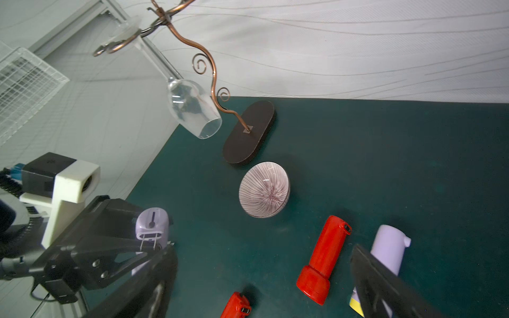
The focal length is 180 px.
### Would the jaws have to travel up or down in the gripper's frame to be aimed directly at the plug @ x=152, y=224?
Down.

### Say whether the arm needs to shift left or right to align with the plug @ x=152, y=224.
Left.

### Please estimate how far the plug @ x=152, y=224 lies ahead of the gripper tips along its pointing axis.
About 10.0 cm.

